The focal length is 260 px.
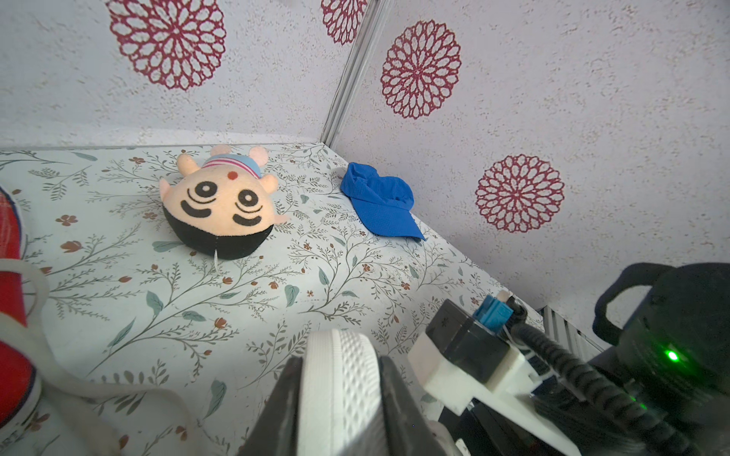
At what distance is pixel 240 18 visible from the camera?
1.523 feet

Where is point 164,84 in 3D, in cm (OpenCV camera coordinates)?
(-31.1, -22.6, 43.4)

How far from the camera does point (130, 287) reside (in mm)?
256

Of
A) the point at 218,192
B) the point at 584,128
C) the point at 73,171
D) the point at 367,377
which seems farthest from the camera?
the point at 584,128

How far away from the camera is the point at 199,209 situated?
10.81 inches

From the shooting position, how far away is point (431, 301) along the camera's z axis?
438 mm

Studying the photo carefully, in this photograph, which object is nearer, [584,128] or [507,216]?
[584,128]

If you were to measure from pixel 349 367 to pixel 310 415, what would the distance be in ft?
0.053

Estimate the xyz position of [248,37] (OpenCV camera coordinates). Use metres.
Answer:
(-0.191, -0.341, 0.493)

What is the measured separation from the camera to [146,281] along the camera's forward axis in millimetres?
266

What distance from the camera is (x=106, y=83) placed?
37.9 cm

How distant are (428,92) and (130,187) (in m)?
0.657

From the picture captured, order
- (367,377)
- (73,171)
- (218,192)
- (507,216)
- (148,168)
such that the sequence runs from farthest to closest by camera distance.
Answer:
(507,216) → (148,168) → (73,171) → (218,192) → (367,377)

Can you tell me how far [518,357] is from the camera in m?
0.123

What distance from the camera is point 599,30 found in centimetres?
46.7

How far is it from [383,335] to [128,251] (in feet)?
1.036

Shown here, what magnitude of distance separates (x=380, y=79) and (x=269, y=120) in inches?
13.31

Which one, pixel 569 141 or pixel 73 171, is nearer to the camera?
pixel 73 171

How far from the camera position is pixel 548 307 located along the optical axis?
617mm

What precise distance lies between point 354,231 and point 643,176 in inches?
21.84

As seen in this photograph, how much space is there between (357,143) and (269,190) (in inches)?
20.11

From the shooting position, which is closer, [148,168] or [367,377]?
[367,377]

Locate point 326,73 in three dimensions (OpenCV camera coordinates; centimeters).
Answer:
(-5.7, -38.6, 68.8)
